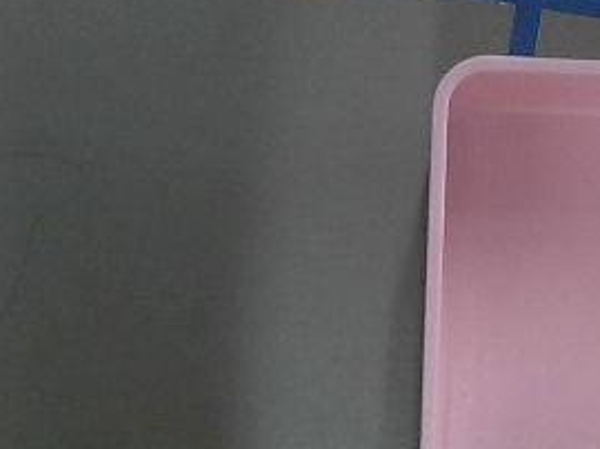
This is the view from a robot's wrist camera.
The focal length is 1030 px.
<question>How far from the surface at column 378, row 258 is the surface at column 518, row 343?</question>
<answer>Around 2.4 in</answer>
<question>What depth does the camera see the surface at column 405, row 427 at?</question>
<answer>Around 15.4 in</answer>
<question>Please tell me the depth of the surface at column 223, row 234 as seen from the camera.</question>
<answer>Around 15.4 in</answer>
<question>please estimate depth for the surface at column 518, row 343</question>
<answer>Around 15.1 in</answer>
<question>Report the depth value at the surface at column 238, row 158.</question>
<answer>Around 15.3 in</answer>
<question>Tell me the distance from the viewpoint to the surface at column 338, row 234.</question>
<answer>Around 15.3 in</answer>
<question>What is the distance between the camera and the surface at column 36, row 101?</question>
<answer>Around 15.4 in</answer>
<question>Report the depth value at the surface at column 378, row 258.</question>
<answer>Around 15.3 in</answer>
